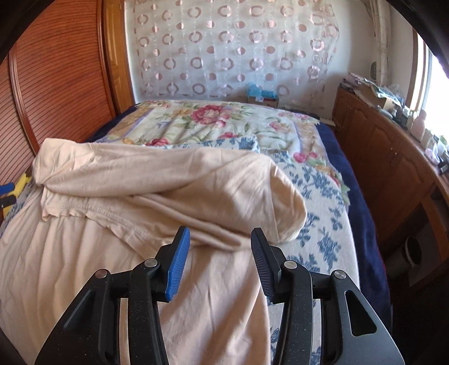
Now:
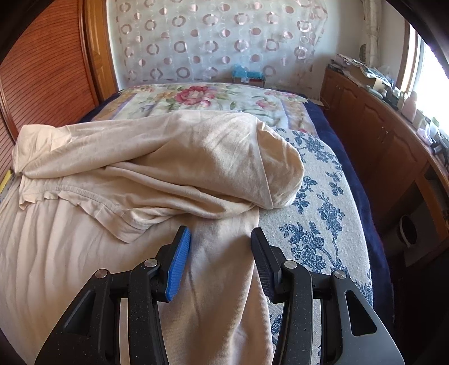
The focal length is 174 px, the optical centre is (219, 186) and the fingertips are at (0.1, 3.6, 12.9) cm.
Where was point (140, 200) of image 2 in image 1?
[167, 230]
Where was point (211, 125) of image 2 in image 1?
[232, 171]
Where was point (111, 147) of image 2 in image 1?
[139, 178]
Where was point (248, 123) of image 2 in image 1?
[263, 168]
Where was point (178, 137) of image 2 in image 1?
[203, 179]
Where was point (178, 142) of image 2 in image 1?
[203, 184]
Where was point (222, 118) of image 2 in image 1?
[241, 163]
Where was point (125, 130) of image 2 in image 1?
[151, 161]
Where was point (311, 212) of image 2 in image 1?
[312, 245]
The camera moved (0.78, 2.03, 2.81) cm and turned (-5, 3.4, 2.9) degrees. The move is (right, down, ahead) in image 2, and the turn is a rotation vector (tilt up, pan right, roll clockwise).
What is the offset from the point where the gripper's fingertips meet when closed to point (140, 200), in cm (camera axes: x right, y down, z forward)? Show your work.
Match in image 1: (167, 230)
Lens distortion: too large to triangulate
Depth: about 13.0 cm
Right of the camera: about -6.4 cm
Down from the camera: about 1.1 cm
Offset = (right, down, depth) - fingertips = (-6.4, 1.1, 13.0) - (0.1, 3.6, 12.9) = (-6.5, -2.5, 0.1) cm
Between the fingers? no
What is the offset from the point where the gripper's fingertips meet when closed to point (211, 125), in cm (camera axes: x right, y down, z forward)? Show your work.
Match in image 1: (232, 171)
Lens distortion: too large to triangulate
Depth: about 13.9 cm
Right of the camera: about -0.6 cm
Down from the camera: about -5.1 cm
Offset = (right, down, depth) - fingertips = (-0.6, -5.1, 13.9) - (0.1, 3.6, 12.9) = (-0.7, -8.7, 1.0) cm
Between the fingers? no
